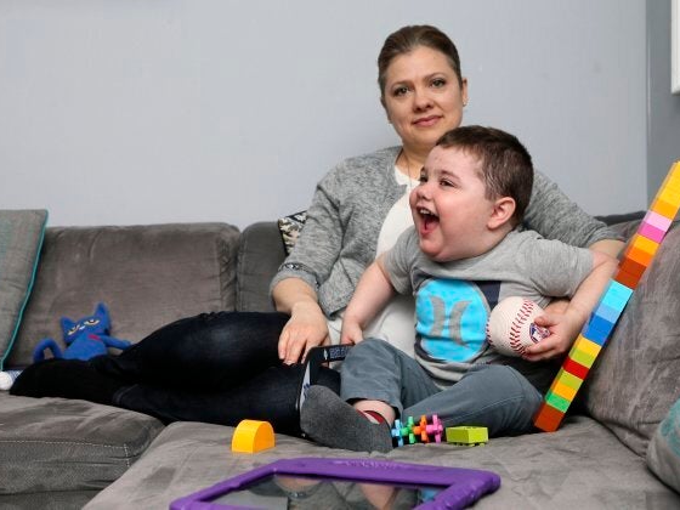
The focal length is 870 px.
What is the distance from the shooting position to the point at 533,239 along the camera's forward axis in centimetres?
157

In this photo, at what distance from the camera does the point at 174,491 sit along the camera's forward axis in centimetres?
108

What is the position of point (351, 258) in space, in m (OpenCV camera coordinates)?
(0.03, 0.01, 1.92)

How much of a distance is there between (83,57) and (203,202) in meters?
0.54

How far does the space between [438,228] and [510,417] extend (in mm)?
356

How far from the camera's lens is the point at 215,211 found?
253cm

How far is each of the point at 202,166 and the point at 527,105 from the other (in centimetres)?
95

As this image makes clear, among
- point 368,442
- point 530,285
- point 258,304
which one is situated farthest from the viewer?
point 258,304

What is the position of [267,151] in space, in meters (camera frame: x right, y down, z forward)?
(-0.21, -0.30, 2.50)

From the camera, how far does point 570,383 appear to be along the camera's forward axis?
1.39 m

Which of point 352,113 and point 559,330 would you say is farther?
point 352,113

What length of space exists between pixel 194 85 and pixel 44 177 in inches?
20.4

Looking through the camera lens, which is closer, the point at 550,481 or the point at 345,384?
the point at 550,481

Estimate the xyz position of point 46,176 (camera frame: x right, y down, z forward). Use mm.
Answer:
(-856, -229, 2551)

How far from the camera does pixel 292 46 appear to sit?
8.14 feet

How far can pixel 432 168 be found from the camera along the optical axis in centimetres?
157

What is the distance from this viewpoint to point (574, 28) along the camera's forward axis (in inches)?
96.2

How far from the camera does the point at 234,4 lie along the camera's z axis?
248 cm

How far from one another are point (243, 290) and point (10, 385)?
1.95 ft

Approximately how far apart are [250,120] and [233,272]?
1.58ft

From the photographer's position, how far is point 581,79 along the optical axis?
2.45 meters

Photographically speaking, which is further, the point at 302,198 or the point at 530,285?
the point at 302,198

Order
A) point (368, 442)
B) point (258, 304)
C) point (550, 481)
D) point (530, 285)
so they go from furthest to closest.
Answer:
point (258, 304)
point (530, 285)
point (368, 442)
point (550, 481)
